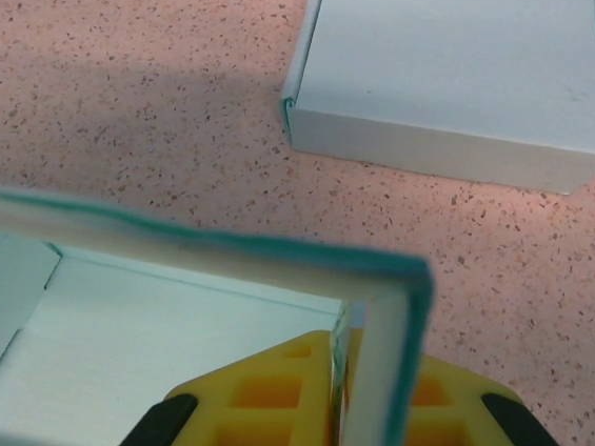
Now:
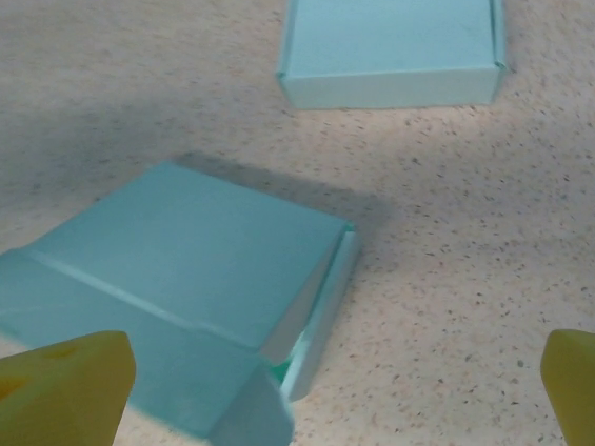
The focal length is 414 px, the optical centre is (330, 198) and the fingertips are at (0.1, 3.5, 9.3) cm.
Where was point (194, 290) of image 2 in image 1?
out of view
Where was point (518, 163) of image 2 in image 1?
out of view
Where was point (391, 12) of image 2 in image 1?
[461, 42]
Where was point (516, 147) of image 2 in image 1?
out of view
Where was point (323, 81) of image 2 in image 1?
[352, 123]
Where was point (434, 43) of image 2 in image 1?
[523, 101]
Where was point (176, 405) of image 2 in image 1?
out of view
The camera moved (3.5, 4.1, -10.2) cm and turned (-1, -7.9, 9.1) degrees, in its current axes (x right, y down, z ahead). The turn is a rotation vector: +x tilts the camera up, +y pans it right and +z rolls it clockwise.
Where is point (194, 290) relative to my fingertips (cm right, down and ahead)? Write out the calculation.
In image 1: out of view, so can't triangulate
Depth by eye ~ 19.4 cm
Right of the camera = (x - centre x) * depth / focal length = (194 - 330) * 19.4 / 414 = -6.4 cm
Down from the camera = (y - centre y) * depth / focal length = (290 - 198) * 19.4 / 414 = 4.3 cm
From the fingertips = (right, down, depth) - fingertips = (-6.4, 4.3, 19.4) - (0.1, 3.5, 9.3) = (-6.5, 0.8, 10.1) cm
Would closing now pinch that exact spot? no
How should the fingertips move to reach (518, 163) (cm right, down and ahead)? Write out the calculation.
In image 1: out of view, so can't triangulate
Depth by eye ~ 27.9 cm
Right of the camera = (x - centre x) * depth / focal length = (518 - 330) * 27.9 / 414 = 12.7 cm
Down from the camera = (y - centre y) * depth / focal length = (163 - 198) * 27.9 / 414 = -2.4 cm
From the fingertips = (right, down, depth) - fingertips = (12.7, -2.4, 27.9) - (0.1, 3.5, 9.3) = (12.6, -5.9, 18.6) cm
Would closing now pinch that exact spot? no
